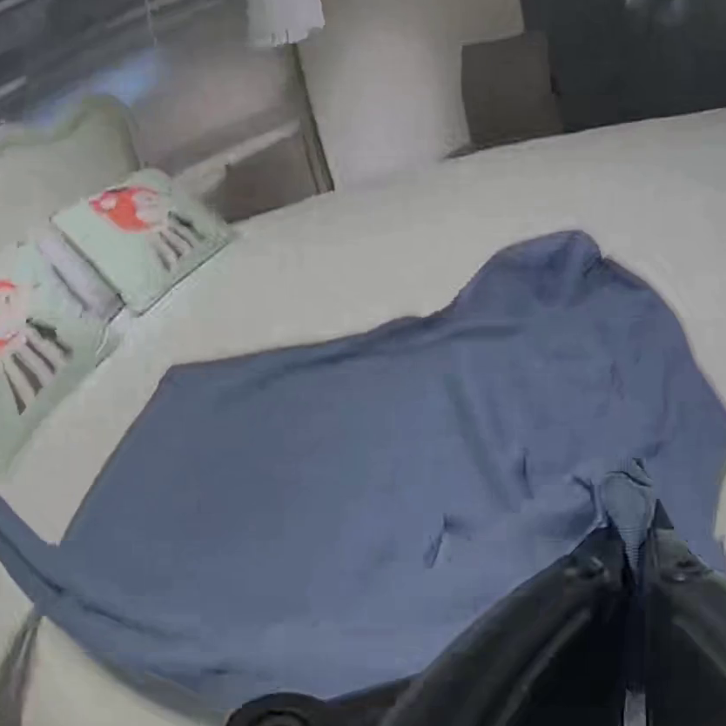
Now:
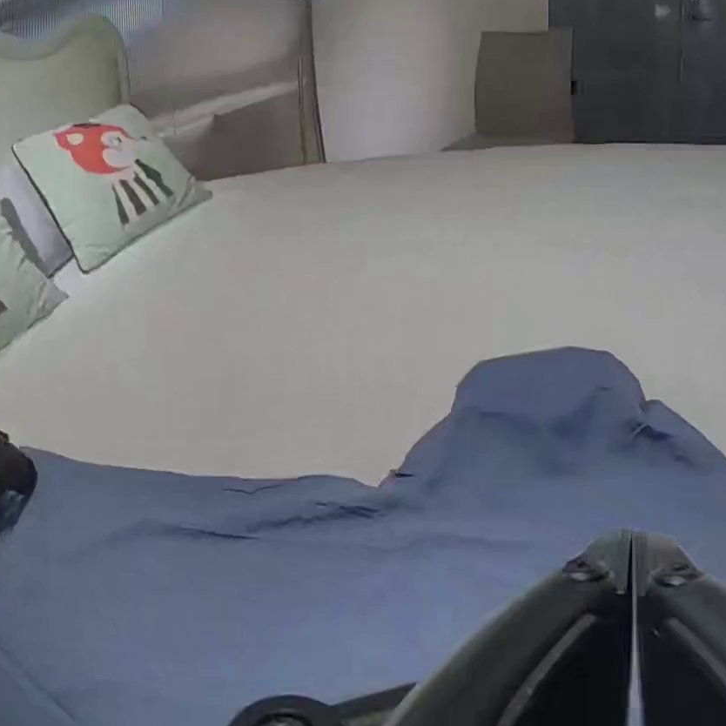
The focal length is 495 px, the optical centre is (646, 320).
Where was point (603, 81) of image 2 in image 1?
[586, 72]
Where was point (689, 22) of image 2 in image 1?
[659, 2]
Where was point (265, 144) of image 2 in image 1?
[278, 182]
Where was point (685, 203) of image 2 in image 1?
[648, 166]
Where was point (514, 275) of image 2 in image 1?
[502, 242]
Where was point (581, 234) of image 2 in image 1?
[558, 204]
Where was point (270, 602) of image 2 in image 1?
[329, 464]
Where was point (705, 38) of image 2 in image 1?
[676, 16]
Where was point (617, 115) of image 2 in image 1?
[605, 102]
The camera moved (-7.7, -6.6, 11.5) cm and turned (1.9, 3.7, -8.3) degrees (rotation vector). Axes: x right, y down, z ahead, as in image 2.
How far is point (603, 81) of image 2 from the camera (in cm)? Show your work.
In image 1: (586, 72)
Lens distortion: too large to triangulate
Depth by eye: about 253.7 cm
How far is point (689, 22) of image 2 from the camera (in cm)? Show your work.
In image 1: (659, 2)
Lens distortion: too large to triangulate
Depth by eye: about 241.9 cm
